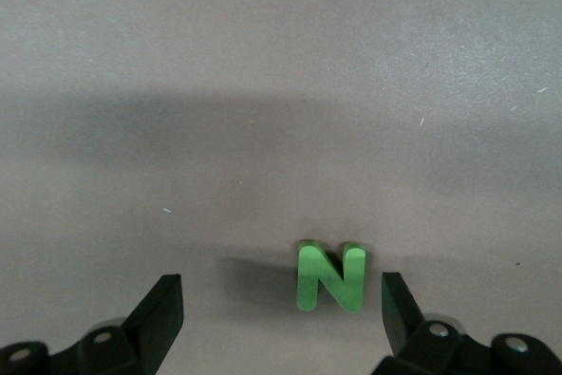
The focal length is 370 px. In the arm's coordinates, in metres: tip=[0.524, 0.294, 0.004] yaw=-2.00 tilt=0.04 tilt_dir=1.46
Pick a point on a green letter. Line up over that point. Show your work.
Green letter: at (315, 268)
Spot straight below the gripper: (283, 273)
Gap right in the image ~ 0.015 m
Gap up in the image ~ 0.007 m
Image right, in the arm's axes = (cos(yaw), sin(yaw)) = (cos(-2.00), sin(-2.00)) = (-0.416, -0.909)
Image up, in the arm's axes = (-sin(yaw), cos(yaw)) = (0.909, -0.416)
Move = gap right * image right + gap up * image up = 0.015 * (-0.416, -0.909) + 0.007 * (0.909, -0.416) = (0.000, -0.017) m
Goal = tip + move = (0.524, 0.294) + (0.000, -0.017) = (0.524, 0.277) m
Length of the move = sqrt(0.000**2 + (-0.017)**2) = 0.017 m
Lined up already (within 0.02 m)? 0.017 < 0.02, so yes
